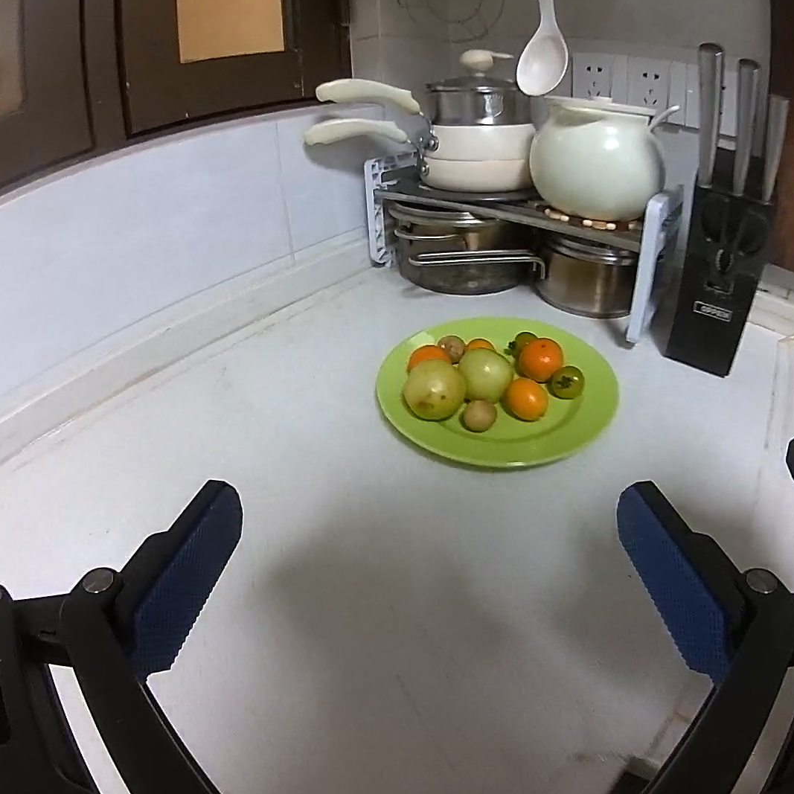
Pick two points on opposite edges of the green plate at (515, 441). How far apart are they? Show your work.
Real size: about 21.7 cm
Edges: (376, 392), (618, 392)
Size in the image = 618 - 376 = 242 px
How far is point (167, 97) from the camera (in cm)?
42.4
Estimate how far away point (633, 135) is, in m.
0.389
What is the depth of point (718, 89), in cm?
27.6
